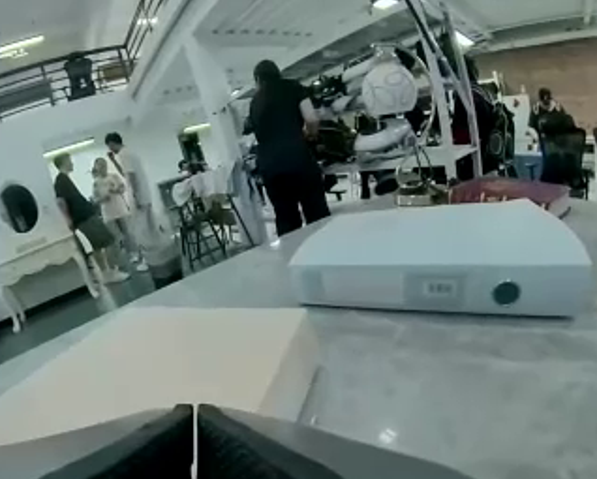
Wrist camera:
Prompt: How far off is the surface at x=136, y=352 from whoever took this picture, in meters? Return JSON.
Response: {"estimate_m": 0.222}

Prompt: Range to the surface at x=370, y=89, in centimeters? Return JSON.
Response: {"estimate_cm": 68.4}

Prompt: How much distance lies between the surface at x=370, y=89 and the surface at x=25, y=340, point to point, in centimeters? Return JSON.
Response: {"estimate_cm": 298.1}

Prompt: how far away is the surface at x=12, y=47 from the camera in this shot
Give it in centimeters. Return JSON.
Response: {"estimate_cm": 368.4}

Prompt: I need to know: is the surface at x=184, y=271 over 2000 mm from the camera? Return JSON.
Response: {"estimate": true}

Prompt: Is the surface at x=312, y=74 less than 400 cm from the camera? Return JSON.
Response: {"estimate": true}

